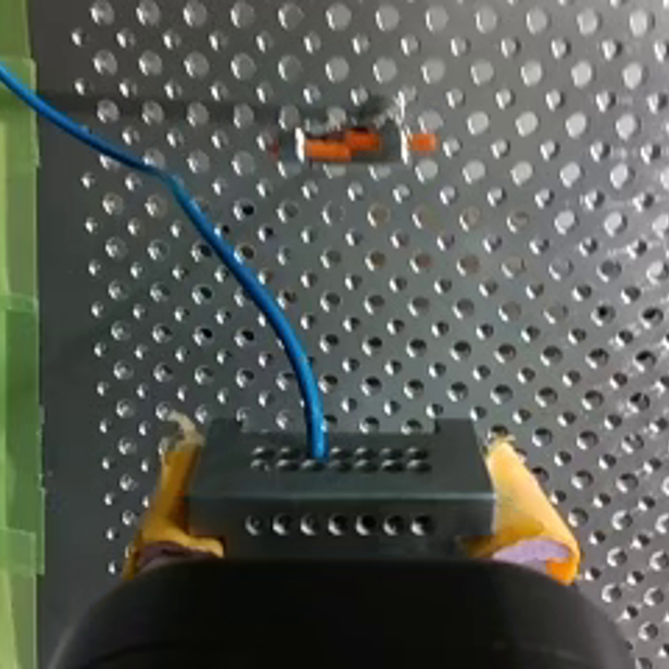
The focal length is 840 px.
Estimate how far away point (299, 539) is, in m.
0.111
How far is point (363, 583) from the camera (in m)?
0.082
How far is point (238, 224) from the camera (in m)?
0.374
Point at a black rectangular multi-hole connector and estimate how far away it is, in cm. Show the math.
Pixel: (394, 500)
Edge pixels: (188, 489), (491, 489)
Apparent span = 491 - 188 = 303 px
Actual span ~ 4.0 cm
Depth = focal length * actual span / apparent span = 840 * 4.0 / 303 = 11.1 cm
